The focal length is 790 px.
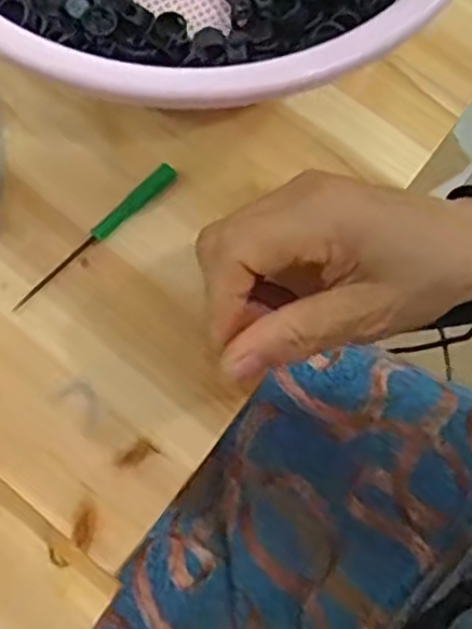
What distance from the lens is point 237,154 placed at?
0.39 meters

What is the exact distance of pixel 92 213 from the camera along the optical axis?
377 millimetres

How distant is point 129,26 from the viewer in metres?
0.37

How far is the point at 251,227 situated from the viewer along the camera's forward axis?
292 mm

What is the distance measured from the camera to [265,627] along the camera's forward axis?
590mm

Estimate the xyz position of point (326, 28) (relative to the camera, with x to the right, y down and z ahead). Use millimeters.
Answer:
(42, -131, 343)

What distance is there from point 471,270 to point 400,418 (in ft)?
1.00

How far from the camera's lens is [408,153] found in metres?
0.39

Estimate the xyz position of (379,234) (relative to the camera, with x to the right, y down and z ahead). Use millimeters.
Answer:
(54, -31, 296)

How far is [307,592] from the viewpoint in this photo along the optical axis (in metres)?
0.60

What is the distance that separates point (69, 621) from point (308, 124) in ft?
0.82

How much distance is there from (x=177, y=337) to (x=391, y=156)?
0.14 m

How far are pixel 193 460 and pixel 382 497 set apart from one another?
0.28 m

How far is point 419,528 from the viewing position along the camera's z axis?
57.6 centimetres

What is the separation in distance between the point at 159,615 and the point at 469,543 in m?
0.22

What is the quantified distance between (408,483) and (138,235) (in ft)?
1.01

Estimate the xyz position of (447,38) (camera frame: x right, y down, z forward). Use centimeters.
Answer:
(11.4, -14.8, 40.4)

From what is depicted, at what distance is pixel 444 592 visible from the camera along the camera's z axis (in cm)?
51.3
